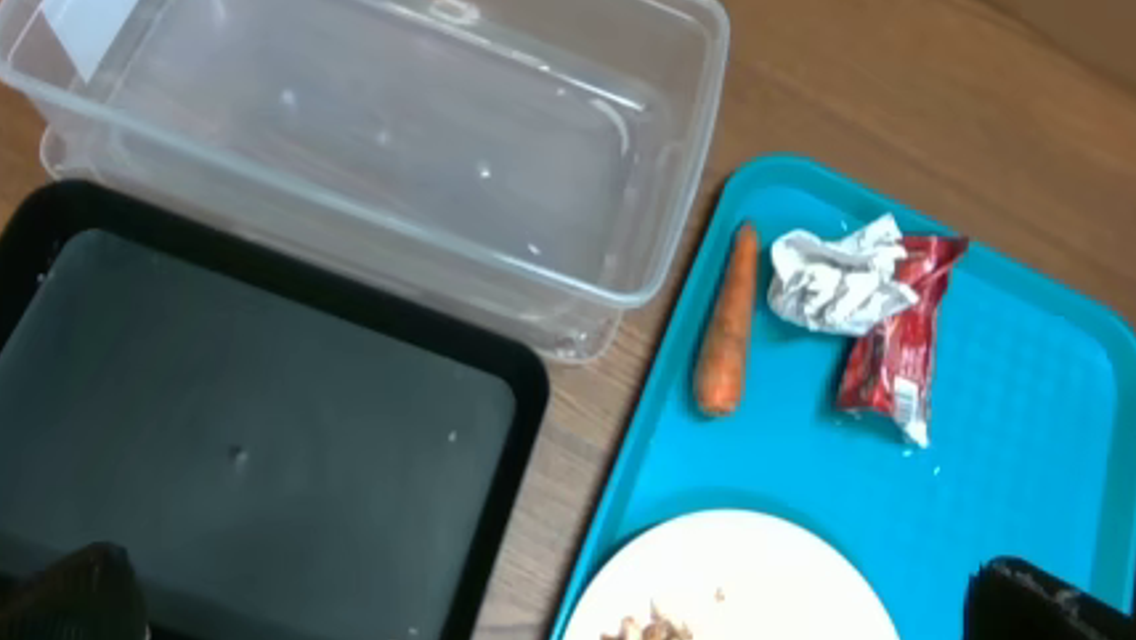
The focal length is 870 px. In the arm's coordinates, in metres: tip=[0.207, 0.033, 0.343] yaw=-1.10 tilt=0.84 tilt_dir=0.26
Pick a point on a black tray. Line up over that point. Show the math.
Black tray: pixel (187, 402)
Spot straight below the gripper: (384, 603)
Gap right in the picture ≈ -0.104 m
Gap up in the picture ≈ 0.092 m
Picture right, in the arm's axes = (cos(yaw), sin(yaw)) = (cos(-1.10), sin(-1.10)) = (0.454, -0.891)
Picture up, in the arm's axes = (-sin(yaw), cos(yaw)) = (0.891, 0.454)
Move = gap right × picture right + gap up × picture up = -0.104 × (0.454, -0.891) + 0.092 × (0.891, 0.454) = (0.035, 0.134) m
Goal = tip + move = (0.207, 0.033) + (0.035, 0.134) = (0.242, 0.167) m
Distance to move = √(0.035² + 0.134²) = 0.138 m
Lined up to begin with (within 0.02 m)? 0.138 ≥ 0.02, so no
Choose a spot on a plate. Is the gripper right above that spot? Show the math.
Plate: pixel (733, 572)
Spot straight below the gripper: (384, 603)
Gap right in the picture ≈ 0.179 m
Gap up in the picture ≈ 0.019 m
Picture right, in the arm's axes = (cos(yaw), sin(yaw)) = (cos(-1.10), sin(-1.10)) = (0.454, -0.891)
Picture up, in the arm's axes = (-sin(yaw), cos(yaw)) = (0.891, 0.454)
Move = gap right × picture right + gap up × picture up = 0.179 × (0.454, -0.891) + 0.019 × (0.891, 0.454) = (0.098, -0.151) m
Goal = tip + move = (0.207, 0.033) + (0.098, -0.151) = (0.305, -0.118) m
Distance to move = √(0.098² + (-0.151)²) = 0.180 m
Lined up (within 0.02 m)? 0.180 ≥ 0.02, so no
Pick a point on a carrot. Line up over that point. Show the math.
Carrot: pixel (733, 306)
Spot straight below the gripper: (384, 603)
Gap right in the picture ≈ 0.181 m
Gap up in the picture ≈ 0.161 m
Picture right, in the arm's axes = (cos(yaw), sin(yaw)) = (cos(-1.10), sin(-1.10)) = (0.454, -0.891)
Picture up, in the arm's axes = (-sin(yaw), cos(yaw)) = (0.891, 0.454)
Move = gap right × picture right + gap up × picture up = 0.181 × (0.454, -0.891) + 0.161 × (0.891, 0.454) = (0.226, -0.088) m
Goal = tip + move = (0.207, 0.033) + (0.226, -0.088) = (0.433, -0.055) m
Distance to move = √(0.226² + (-0.088)²) = 0.243 m
Lined up to begin with (within 0.02 m)? 0.243 ≥ 0.02, so no
